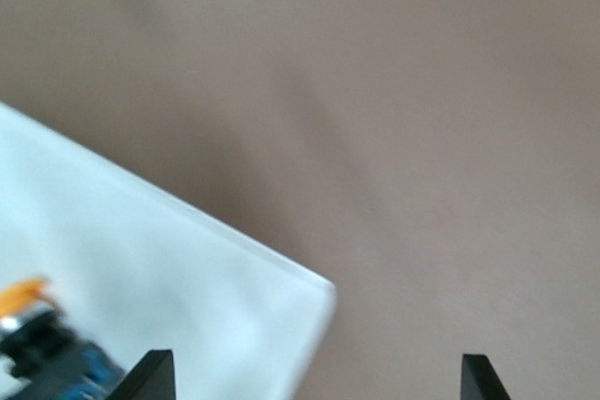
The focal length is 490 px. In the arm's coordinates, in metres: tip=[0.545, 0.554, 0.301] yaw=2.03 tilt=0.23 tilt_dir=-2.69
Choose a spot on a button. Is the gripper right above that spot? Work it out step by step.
Button: at (23, 340)
Going straight down, the gripper lands at: (340, 288)
Offset right in the image ≈ -0.143 m
Offset up in the image ≈ -0.003 m
Image right, in the arm's axes = (cos(yaw), sin(yaw)) = (cos(2.03), sin(2.03)) = (-0.443, 0.896)
Image up, in the arm's axes = (-sin(yaw), cos(yaw)) = (-0.896, -0.443)
Move = offset right × image right + offset up × image up = -0.143 × (-0.443, 0.896) + (-0.003) × (-0.896, -0.443) = (0.066, -0.127) m
Goal = tip + move = (0.545, 0.554) + (0.066, -0.127) = (0.611, 0.427) m
Distance to move = √(0.066² + (-0.127)²) = 0.143 m
Lined up (within 0.02 m)? 0.143 ≥ 0.02, so no
